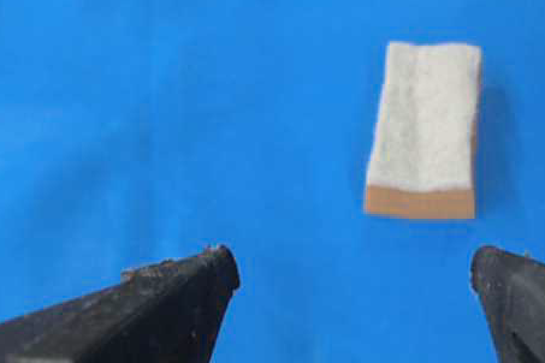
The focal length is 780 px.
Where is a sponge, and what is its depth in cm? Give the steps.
Pixel: (422, 128)
Opposite edges: (376, 128), (476, 133)
Apparent span = √((476 − 376)² + (133 − 128)²) = 100 px
Physical span ≈ 5.3 cm
Depth = focal length × physical span / apparent span = 780 × 5.3 / 100 = 41.3 cm
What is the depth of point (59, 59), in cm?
51.3
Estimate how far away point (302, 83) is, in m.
0.483
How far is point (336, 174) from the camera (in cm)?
43.9
